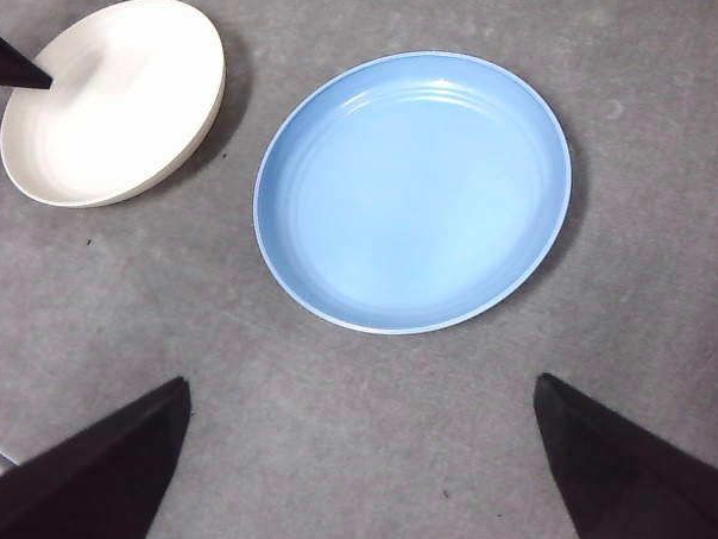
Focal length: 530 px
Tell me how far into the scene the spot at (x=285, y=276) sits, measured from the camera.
Approx. 33.7 cm
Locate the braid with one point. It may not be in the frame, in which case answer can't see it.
can't see it
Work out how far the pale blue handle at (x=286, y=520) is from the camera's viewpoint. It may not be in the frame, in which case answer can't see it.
can't see it
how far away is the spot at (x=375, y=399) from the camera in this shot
Approx. 31.6 cm
